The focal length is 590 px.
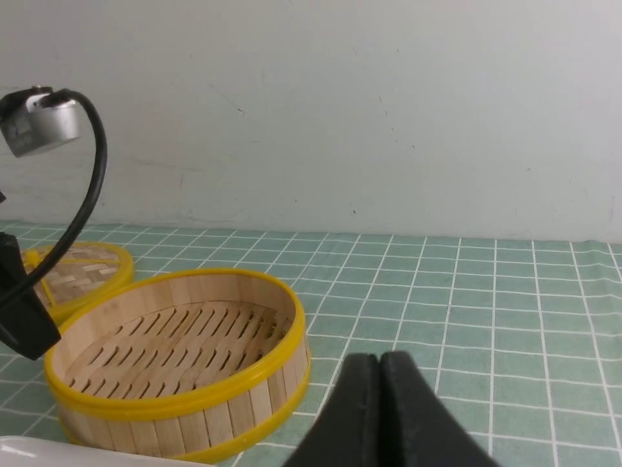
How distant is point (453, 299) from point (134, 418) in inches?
14.84

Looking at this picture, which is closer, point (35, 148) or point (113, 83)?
point (35, 148)

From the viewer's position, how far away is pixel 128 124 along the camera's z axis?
3.071 feet

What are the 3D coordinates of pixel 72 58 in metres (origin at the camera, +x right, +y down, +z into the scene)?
(-0.354, -0.261, 0.913)

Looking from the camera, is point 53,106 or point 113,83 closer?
point 53,106

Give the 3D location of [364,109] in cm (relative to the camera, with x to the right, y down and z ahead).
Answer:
(7.3, -16.8, 79.8)

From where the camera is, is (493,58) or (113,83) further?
(113,83)

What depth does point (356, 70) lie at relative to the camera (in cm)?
77.6

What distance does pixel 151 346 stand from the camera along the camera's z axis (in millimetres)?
594

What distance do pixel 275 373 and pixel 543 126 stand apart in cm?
47.5

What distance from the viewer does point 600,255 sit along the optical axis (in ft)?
2.42

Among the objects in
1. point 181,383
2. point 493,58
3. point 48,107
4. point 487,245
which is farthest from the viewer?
point 487,245

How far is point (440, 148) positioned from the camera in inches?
31.00

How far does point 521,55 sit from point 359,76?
8.06 inches

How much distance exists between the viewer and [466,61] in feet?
2.38

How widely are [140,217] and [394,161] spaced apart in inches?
17.95

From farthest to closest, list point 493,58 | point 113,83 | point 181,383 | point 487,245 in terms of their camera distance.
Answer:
point 113,83, point 487,245, point 493,58, point 181,383

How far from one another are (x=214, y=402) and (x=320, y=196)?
47.3cm

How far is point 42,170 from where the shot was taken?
1.03m

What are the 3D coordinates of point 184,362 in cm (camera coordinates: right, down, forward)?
(-11.8, 12.1, 56.1)

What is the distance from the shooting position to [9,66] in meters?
0.96

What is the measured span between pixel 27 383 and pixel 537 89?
2.153ft

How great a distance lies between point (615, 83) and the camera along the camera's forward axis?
2.224ft
